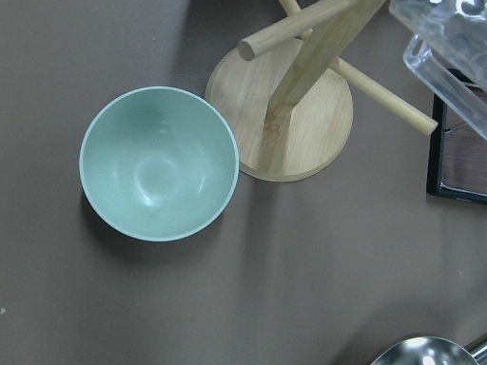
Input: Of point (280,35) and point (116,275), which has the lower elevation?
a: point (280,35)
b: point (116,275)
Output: b
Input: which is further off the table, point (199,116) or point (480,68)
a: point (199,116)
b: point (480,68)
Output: b
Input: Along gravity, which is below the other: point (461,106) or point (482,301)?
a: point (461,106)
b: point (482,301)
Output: b
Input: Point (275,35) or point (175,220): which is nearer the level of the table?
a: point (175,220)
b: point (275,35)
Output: a
